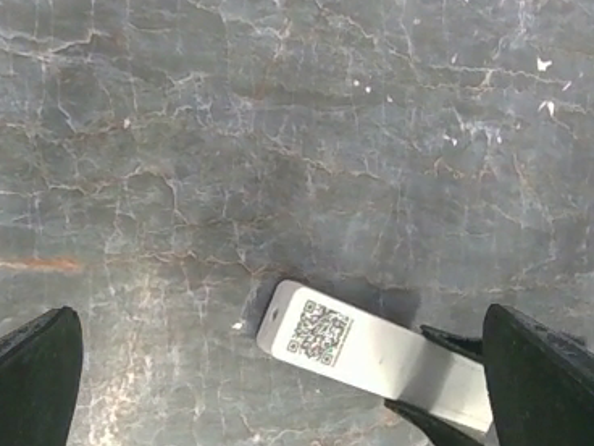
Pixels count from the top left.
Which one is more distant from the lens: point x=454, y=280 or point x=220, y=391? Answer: Point x=454, y=280
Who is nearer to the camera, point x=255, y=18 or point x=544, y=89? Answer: Point x=255, y=18
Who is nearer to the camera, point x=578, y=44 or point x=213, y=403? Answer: Point x=213, y=403
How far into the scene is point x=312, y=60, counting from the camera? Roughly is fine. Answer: 0.33m
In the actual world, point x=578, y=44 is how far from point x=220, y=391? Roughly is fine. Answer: 0.28m
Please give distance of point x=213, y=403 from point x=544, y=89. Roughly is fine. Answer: 0.25m
